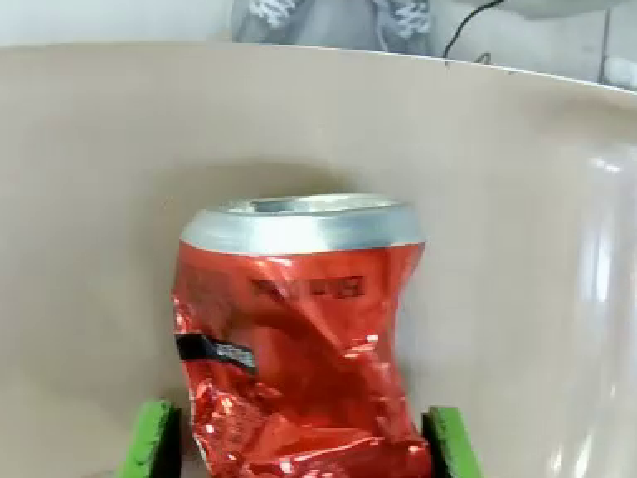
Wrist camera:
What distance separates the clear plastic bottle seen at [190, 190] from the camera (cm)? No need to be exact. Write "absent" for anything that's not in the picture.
absent
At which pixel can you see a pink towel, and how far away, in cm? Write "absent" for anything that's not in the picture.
absent
Work out how far the surface at [58, 160] is from the camera's viewpoint. Report lengths in cm. No need to be exact.
13
Is there a crushed red can in view?
Yes.
